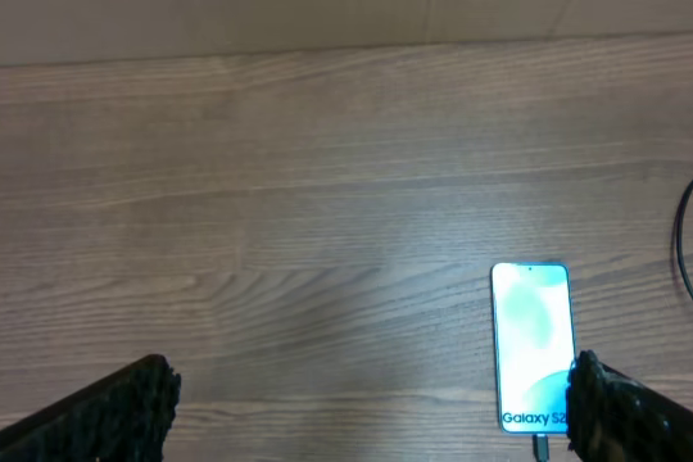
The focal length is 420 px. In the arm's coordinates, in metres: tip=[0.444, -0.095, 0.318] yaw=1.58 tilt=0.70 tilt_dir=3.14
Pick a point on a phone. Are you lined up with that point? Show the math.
Phone: at (531, 284)
Going straight down, the gripper lands at: (370, 347)
Error right in the image ≈ 0.159 m
Error up in the image ≈ 0.063 m
Image right, in the arm's axes = (cos(yaw), sin(yaw)) = (cos(1.58), sin(1.58)) = (-0.009, 1.000)
Image up, in the arm's axes = (-sin(yaw), cos(yaw)) = (-1.000, -0.009)
Move = error right × image right + error up × image up = 0.159 × (-0.009, 1.000) + 0.063 × (-1.000, -0.009) = (-0.064, 0.158) m
Goal = tip + move = (0.444, -0.095) + (-0.064, 0.158) = (0.380, 0.063) m
Distance to move = √((-0.064)² + 0.158²) = 0.170 m
Lined up (within 0.02 m)? 0.170 ≥ 0.02, so no
